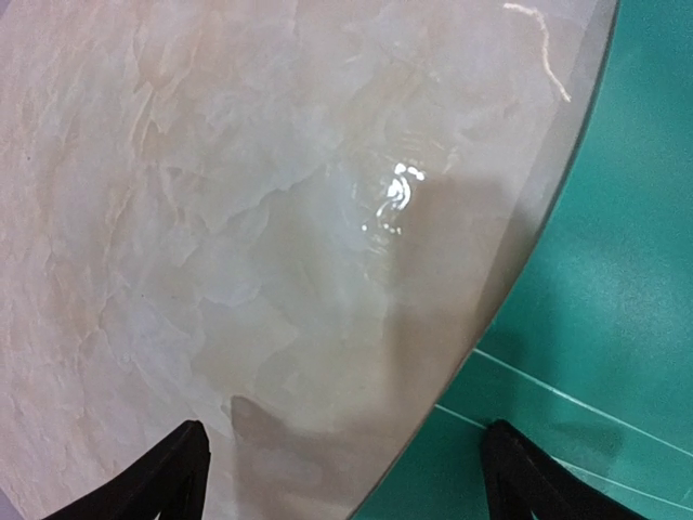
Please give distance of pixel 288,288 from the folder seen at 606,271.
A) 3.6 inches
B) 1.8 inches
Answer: A)
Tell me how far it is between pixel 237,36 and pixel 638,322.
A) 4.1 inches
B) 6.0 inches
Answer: B)
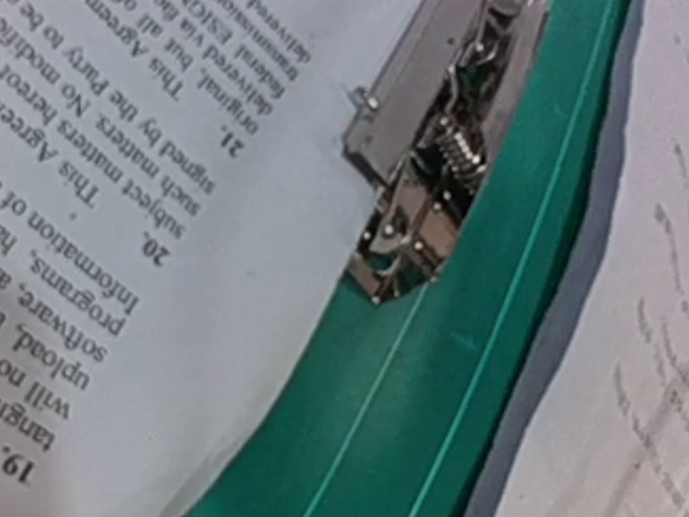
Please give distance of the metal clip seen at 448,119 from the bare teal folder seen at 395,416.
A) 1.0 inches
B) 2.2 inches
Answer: B)
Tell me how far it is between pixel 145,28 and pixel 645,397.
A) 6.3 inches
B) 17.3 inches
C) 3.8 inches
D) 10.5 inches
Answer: A)
